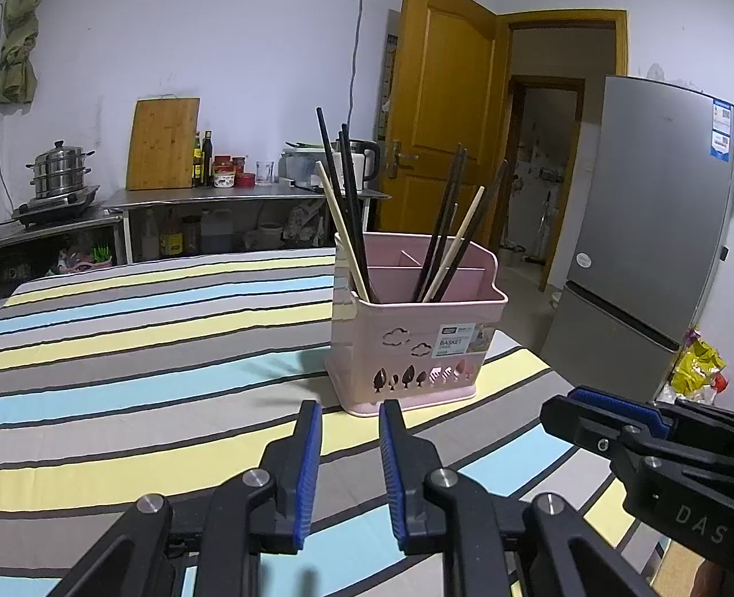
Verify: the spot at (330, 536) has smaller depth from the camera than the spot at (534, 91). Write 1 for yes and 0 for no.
1
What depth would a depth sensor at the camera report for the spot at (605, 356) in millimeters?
about 987 mm
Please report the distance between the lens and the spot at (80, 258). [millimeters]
about 988 mm
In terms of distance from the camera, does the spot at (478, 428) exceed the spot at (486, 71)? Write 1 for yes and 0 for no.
0
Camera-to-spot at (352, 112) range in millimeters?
about 1773 mm
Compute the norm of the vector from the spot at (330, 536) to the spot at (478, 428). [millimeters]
about 176 mm
